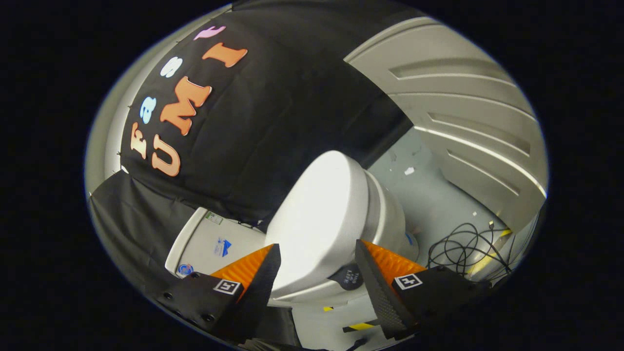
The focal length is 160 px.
(1) farther from camera: the pale grey floor at column 428, row 195 than the white cistern at column 204, row 243? Return JSON.
Solution: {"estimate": true}
(2) Between the spot at pixel column 275, row 200 and the spot at pixel column 375, row 94, what's closest to the camera? Return JSON.
Solution: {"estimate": "spot at pixel column 375, row 94"}
(3) Say the depth of the spot at pixel column 195, row 248. (in centimetres) Return JSON.
Solution: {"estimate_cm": 39.4}
(4) If you measured from the camera, would the spot at pixel column 424, row 80 or the spot at pixel column 198, row 147 be closer? Return JSON.
Solution: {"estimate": "spot at pixel column 424, row 80"}
(5) From this vantage point, how far off is the spot at pixel column 191, row 161, in centimetres? Return JSON.
Solution: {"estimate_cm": 105.6}
(6) Tell me how far it is between the white cistern at column 204, row 243 and the pale grey floor at column 428, row 195. (in centimetres) Return JSON.
Solution: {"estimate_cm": 107.5}
(7) How long would a straight line from the spot at pixel column 375, row 94 to the spot at pixel column 424, row 80 be, in centimetres? Return JSON.
Solution: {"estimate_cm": 100.6}
